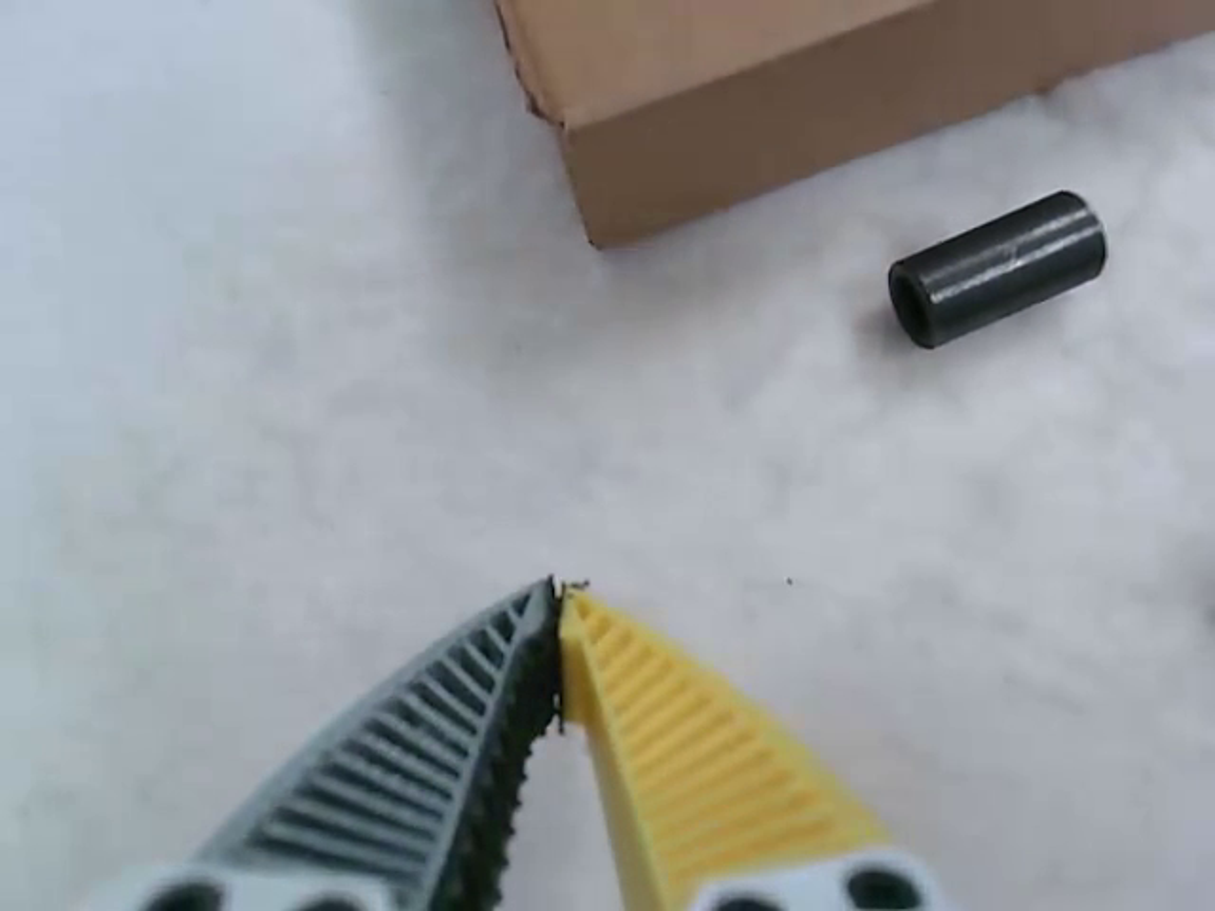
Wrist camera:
Question: What's the actual width across the loose sleeve?
Answer: roughly 1.7 centimetres

